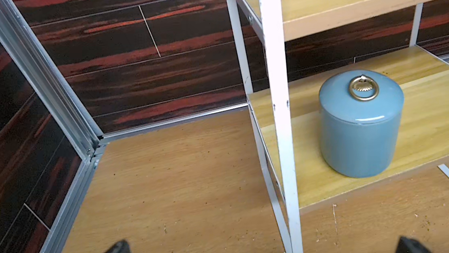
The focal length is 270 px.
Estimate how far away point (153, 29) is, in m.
0.549
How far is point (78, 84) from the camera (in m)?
0.589
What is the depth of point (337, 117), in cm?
23.8
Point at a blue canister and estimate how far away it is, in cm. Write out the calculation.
Pixel: (360, 97)
Endpoints: (361, 70), (361, 177)
Size in pixels = 177 - 70 = 107 px
True size ~ 9.7 cm
Depth = focal length * true size / size in pixels = 270 * 9.7 / 107 = 24.5 cm
